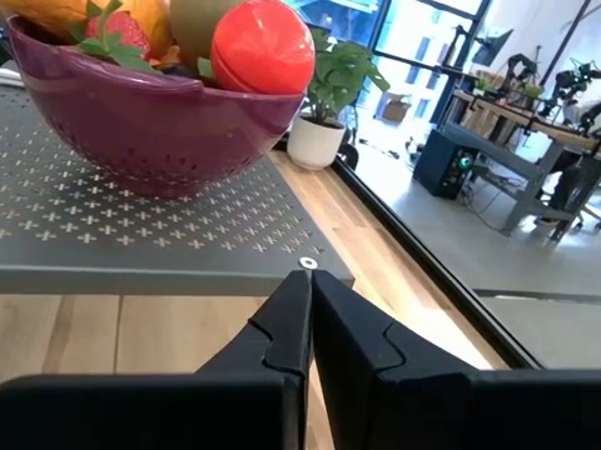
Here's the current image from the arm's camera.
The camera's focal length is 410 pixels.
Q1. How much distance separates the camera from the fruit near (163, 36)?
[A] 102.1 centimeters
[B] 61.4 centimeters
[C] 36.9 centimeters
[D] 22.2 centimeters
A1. [D] 22.2 centimeters

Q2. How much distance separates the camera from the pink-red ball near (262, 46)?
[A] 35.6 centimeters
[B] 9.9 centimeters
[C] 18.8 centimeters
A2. [C] 18.8 centimeters

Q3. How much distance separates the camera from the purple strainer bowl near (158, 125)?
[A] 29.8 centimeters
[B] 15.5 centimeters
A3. [B] 15.5 centimeters

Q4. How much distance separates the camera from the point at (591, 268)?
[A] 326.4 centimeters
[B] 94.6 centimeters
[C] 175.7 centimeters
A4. [A] 326.4 centimeters

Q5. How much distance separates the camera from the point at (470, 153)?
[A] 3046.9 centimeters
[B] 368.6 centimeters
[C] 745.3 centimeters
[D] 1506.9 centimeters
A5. [B] 368.6 centimeters

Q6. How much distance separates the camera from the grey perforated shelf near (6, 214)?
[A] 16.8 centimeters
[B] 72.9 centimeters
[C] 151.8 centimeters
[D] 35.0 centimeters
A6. [A] 16.8 centimeters

